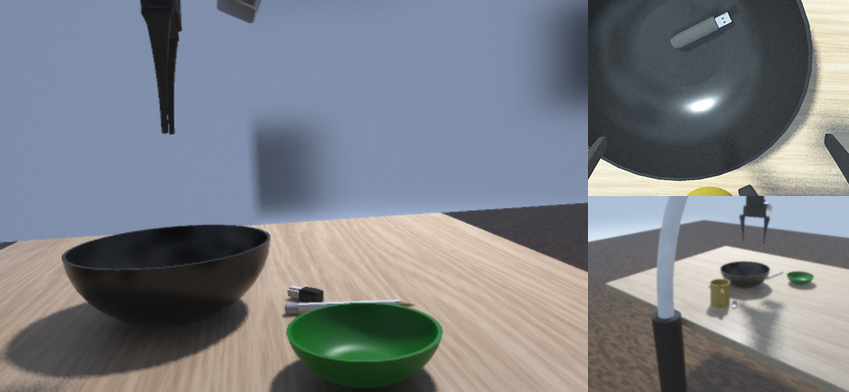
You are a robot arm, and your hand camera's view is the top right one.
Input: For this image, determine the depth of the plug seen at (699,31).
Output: 25.9 cm
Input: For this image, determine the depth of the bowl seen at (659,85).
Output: 29.3 cm
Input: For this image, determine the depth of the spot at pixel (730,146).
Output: 27.4 cm
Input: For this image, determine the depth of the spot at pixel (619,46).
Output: 27.4 cm
